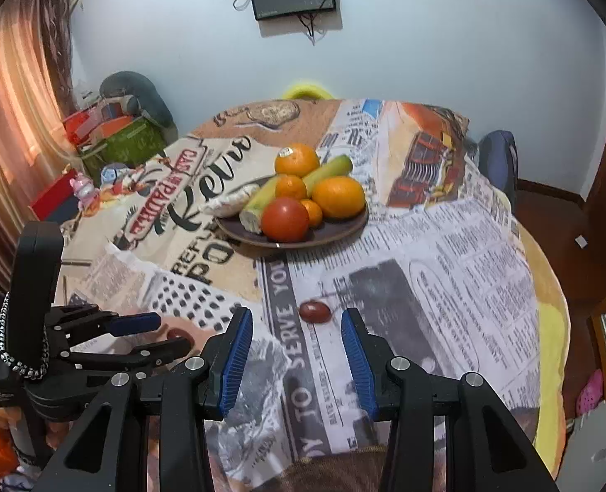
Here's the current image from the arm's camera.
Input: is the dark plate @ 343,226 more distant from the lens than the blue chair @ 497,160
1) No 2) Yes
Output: 1)
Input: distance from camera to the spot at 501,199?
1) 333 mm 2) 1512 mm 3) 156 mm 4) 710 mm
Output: 1)
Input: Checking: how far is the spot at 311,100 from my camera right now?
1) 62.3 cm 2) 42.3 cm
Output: 1)
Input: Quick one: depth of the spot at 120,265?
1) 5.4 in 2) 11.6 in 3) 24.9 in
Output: 2)
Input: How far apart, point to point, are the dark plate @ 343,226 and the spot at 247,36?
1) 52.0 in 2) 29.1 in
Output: 1)
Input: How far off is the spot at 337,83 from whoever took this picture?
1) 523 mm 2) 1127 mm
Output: 2)
